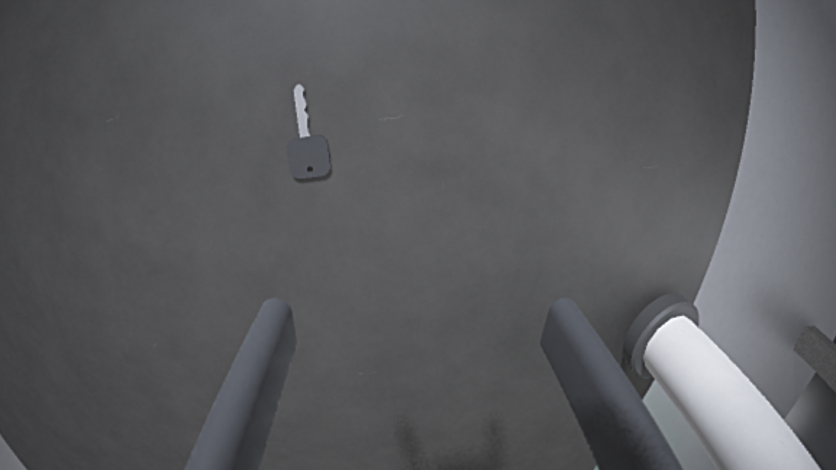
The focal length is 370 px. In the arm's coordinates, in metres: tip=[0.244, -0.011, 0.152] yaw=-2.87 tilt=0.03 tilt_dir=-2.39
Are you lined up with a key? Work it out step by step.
Key: pixel (306, 145)
Spot straight below the gripper: (395, 188)
Error right in the picture: about -0.055 m
Error up in the picture: about 0.029 m
Picture right, in the arm's axes = (cos(yaw), sin(yaw)) = (cos(-2.87), sin(-2.87)) = (-0.963, -0.268)
Picture up, in the arm's axes = (-sin(yaw), cos(yaw)) = (0.268, -0.963)
Move = error right * picture right + error up * picture up = -0.055 * (-0.963, -0.268) + 0.029 * (0.268, -0.963) = (0.061, -0.013) m
Goal = tip + move = (0.244, -0.011) + (0.061, -0.013) = (0.305, -0.024) m
Distance to move = sqrt(0.061^2 + (-0.013)^2) = 0.062 m
Lined up (within 0.02 m)? 0.062 >= 0.02, so no
